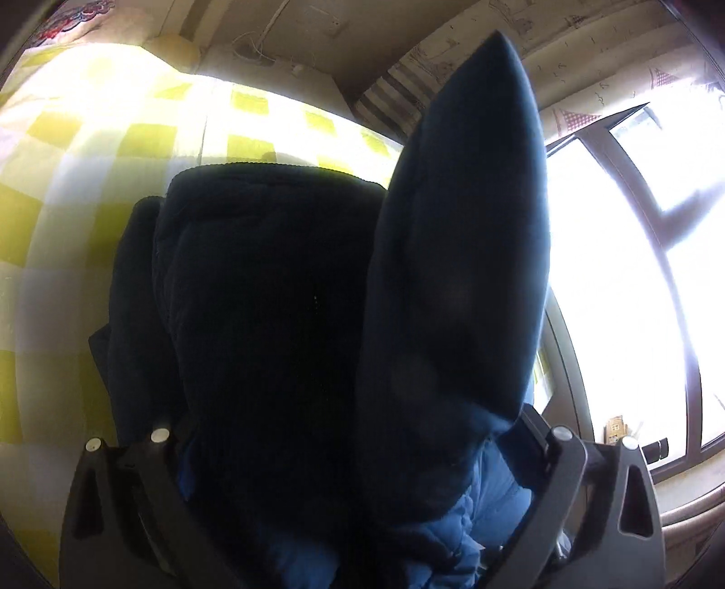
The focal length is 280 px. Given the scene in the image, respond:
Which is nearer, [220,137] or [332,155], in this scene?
[220,137]

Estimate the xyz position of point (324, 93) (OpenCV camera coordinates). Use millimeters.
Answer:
(-130, -680, 744)

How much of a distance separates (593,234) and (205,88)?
1134 mm

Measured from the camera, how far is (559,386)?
525 millimetres

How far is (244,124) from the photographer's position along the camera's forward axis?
24.5 cm

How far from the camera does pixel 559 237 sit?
839 mm

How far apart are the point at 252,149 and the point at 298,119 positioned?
4.73 inches

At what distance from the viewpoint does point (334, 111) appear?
71.5 cm

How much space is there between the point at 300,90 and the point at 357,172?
0.59 m

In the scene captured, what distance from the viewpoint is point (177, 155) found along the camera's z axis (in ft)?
0.58

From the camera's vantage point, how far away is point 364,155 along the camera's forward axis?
1.226ft

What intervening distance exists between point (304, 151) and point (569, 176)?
3.383 feet

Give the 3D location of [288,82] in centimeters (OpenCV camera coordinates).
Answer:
(-22.7, -65.1, 63.9)

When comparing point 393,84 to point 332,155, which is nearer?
point 332,155

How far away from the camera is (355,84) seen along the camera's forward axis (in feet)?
3.04

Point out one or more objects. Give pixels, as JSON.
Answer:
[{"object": "bright window", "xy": [635, 254]}]

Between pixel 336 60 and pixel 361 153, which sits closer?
pixel 361 153

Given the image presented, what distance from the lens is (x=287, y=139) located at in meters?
0.28
